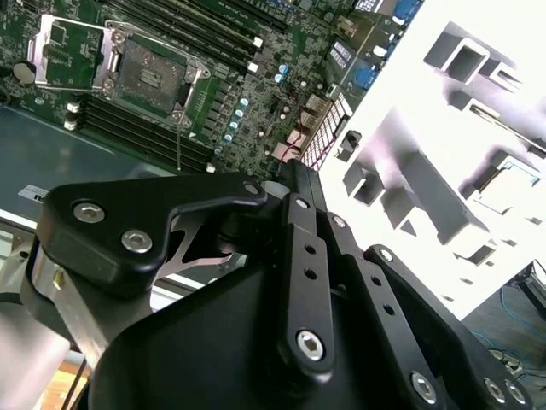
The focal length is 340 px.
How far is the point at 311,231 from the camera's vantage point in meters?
0.11

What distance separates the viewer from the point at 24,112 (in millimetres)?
350

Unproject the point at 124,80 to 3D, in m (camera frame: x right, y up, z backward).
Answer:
(-0.143, 0.120, -0.329)

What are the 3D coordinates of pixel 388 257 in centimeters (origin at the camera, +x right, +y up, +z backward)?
(4.0, -1.9, -11.6)

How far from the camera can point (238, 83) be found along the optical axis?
0.33m

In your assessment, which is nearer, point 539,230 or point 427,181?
point 427,181

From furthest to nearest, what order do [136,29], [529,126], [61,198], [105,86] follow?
[529,126] > [105,86] > [136,29] > [61,198]

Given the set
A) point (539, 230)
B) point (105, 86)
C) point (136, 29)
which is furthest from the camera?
point (539, 230)

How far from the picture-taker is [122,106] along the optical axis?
0.34 metres

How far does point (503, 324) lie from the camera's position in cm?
171.8

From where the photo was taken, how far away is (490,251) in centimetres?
39.8

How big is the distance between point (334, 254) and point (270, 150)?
26.7 cm

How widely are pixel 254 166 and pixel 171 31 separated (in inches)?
6.01

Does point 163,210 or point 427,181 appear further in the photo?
point 427,181

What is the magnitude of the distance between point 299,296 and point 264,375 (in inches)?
0.70

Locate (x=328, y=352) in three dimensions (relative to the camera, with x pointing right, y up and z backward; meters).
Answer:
(0.011, -0.028, -0.064)

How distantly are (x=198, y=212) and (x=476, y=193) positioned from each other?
0.39m

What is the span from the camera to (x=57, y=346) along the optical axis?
1.315 ft

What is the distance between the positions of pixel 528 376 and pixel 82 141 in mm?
2560

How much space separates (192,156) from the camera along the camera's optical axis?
0.37 metres

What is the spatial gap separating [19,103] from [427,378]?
1.412ft

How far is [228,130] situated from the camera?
0.35 meters
